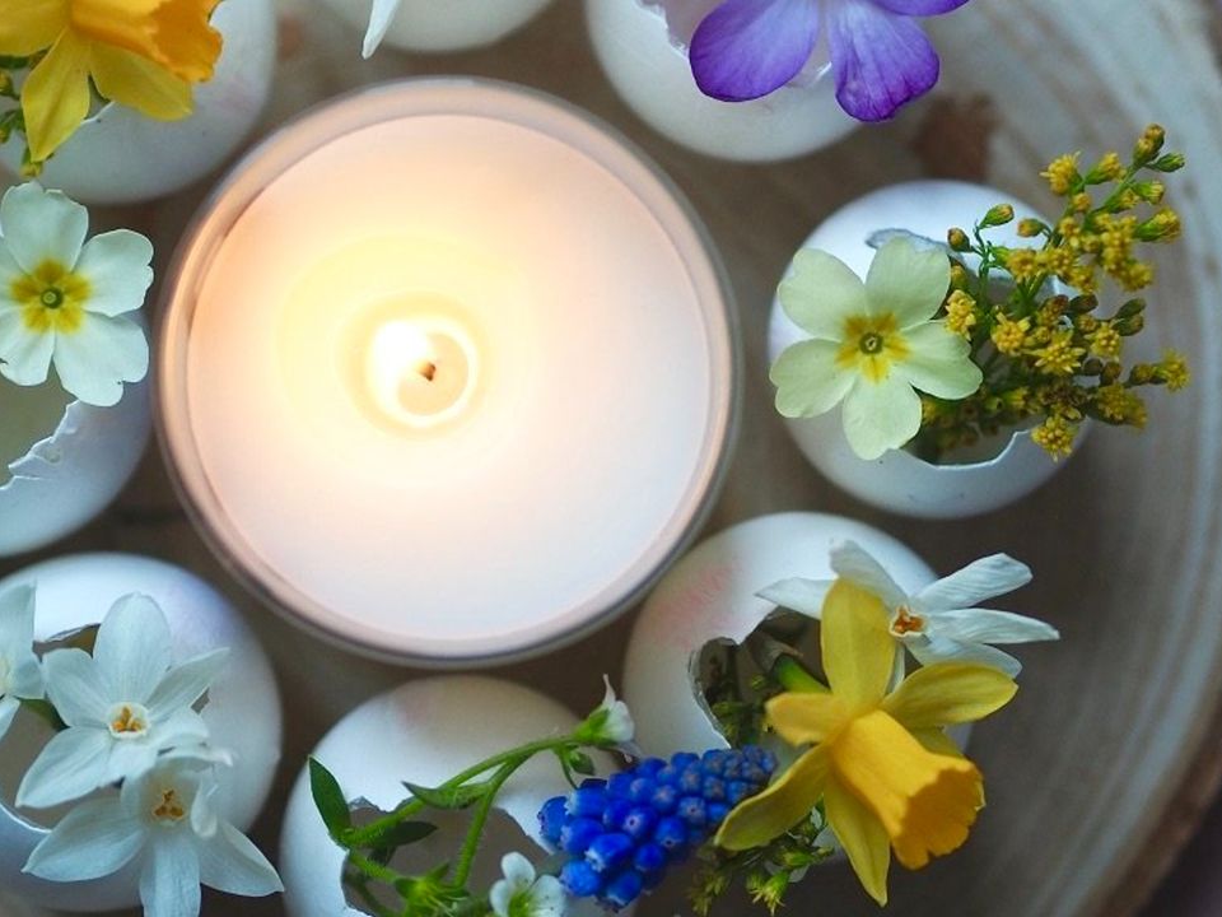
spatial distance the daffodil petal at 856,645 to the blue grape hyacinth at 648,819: 3.3cm.
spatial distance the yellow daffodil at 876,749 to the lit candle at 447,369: 8.9cm.
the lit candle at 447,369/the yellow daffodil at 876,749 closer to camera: The yellow daffodil.
